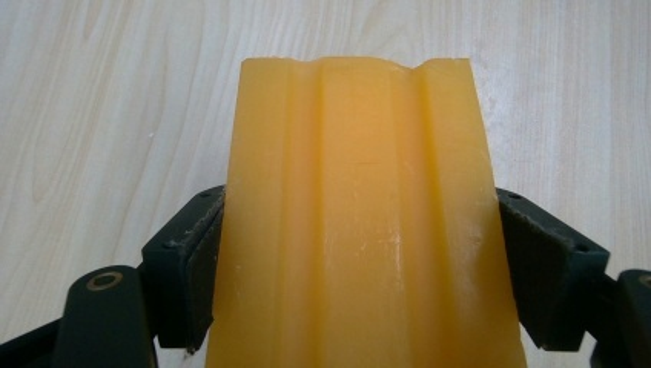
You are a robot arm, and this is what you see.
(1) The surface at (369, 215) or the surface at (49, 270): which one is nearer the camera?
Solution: The surface at (369, 215).
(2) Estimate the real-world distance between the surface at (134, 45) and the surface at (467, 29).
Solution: 20.3 centimetres.
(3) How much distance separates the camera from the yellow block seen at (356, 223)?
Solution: 7.8 centimetres.
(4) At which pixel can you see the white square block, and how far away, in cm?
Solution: White square block not found.
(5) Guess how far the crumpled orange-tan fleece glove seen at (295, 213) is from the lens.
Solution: Not in the image.
